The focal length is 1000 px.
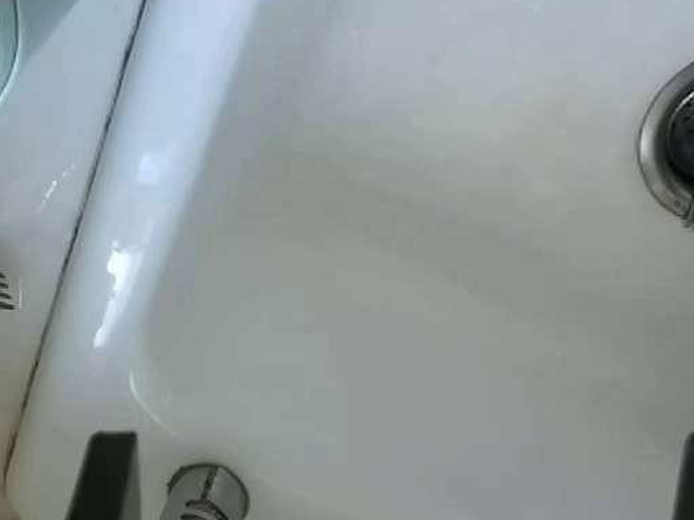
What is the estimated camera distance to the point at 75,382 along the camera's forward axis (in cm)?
51.9

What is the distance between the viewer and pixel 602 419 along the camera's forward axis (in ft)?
2.37

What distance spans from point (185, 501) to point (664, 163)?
366 mm

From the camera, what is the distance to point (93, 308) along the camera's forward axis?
49.8 cm

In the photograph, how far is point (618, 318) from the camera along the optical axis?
2.306ft

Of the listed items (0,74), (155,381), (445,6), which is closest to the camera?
(0,74)

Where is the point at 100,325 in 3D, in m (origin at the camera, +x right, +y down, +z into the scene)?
(-0.126, 0.033, 0.502)

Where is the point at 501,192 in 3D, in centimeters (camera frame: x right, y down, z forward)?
(9.7, -4.2, 67.1)

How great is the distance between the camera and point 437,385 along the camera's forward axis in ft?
2.35

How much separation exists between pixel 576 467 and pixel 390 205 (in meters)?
0.23

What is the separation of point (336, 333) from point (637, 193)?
0.700ft

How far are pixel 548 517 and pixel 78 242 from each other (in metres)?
0.41

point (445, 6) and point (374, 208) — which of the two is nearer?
point (445, 6)

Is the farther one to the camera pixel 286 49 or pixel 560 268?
pixel 560 268

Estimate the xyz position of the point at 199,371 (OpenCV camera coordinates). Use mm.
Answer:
(-81, 61, 539)

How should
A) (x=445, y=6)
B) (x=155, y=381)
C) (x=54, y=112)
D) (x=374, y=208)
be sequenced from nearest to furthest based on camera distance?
1. (x=54, y=112)
2. (x=155, y=381)
3. (x=445, y=6)
4. (x=374, y=208)

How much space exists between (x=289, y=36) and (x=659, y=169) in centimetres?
24.5

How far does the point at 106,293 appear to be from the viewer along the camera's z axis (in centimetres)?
49.3

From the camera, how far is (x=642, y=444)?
724 mm

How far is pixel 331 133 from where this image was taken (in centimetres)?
65.3

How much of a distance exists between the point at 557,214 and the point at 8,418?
0.37m

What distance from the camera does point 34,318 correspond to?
516 mm
